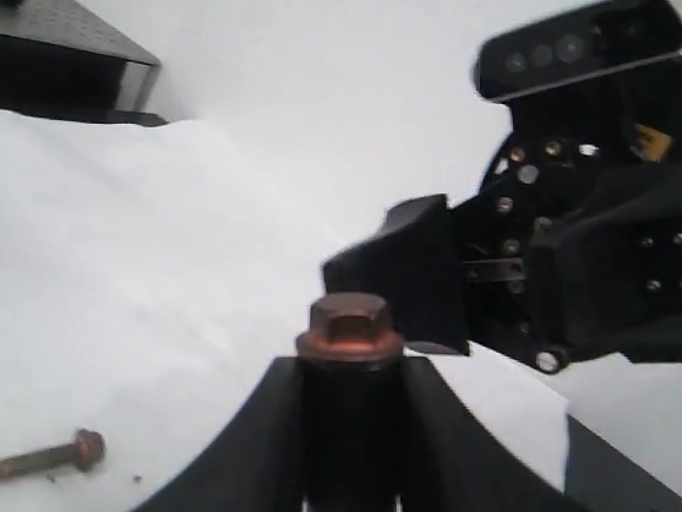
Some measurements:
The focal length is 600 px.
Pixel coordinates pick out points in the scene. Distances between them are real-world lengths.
Question: Distance between pixel (16, 483) and pixel (375, 76) please
Answer: 0.568 m

Question: distance from camera to pixel (28, 175)?
Answer: 0.498 m

Question: Depth of pixel (628, 218) from the viewer?
Answer: 0.169 m

Question: Could you estimate how far pixel (375, 76) is from the camera?
Answer: 0.711 m

Question: Does pixel (60, 374) appear deeper in the image than pixel (135, 148)?
Answer: Nope

